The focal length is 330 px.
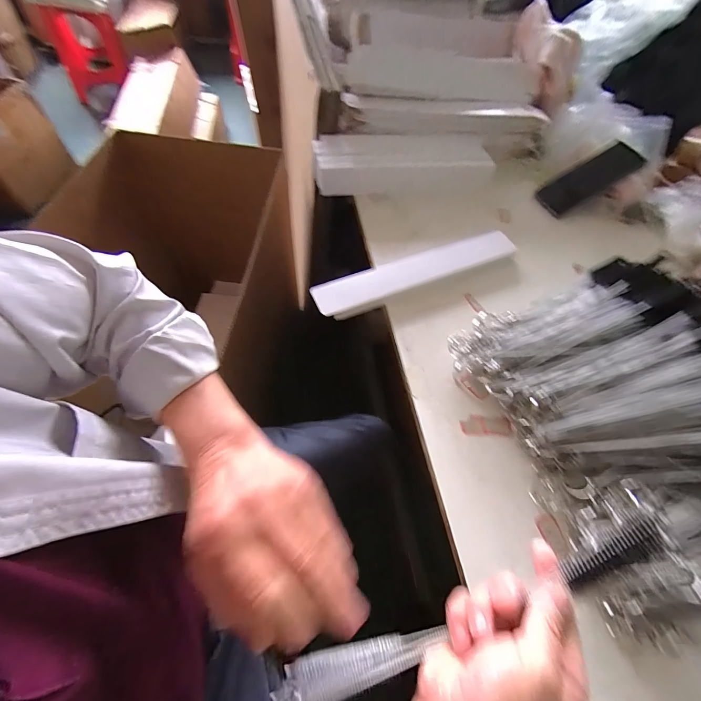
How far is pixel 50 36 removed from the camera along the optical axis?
179.8 cm

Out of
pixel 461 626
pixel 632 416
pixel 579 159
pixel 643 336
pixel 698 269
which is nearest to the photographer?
pixel 461 626

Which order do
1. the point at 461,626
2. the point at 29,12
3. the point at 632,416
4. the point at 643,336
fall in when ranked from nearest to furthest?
the point at 461,626
the point at 632,416
the point at 643,336
the point at 29,12

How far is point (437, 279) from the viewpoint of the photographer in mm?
489

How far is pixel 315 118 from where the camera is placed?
624 mm

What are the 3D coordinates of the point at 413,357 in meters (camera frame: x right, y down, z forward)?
(0.083, 0.009, 0.435)

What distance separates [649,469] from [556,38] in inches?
27.94

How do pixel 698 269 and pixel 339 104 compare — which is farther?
pixel 339 104

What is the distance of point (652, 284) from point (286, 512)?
52.2 centimetres

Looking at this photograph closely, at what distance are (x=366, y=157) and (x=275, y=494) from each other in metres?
0.563

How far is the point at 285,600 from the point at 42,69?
2.904m

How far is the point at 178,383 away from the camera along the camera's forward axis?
279 millimetres

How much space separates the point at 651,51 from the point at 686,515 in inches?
34.42

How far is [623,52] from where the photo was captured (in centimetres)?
67.6

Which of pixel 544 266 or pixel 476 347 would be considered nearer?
pixel 476 347

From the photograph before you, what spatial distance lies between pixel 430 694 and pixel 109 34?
300.5 centimetres

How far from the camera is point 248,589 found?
0.576 ft

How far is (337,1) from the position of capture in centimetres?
73.3

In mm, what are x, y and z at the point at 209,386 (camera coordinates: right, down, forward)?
(-125, 32, 292)

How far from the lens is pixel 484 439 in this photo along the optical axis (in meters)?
0.393

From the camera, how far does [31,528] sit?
6.88 inches

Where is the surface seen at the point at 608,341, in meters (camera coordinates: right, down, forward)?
(0.311, -0.011, 0.398)

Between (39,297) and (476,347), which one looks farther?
(476,347)
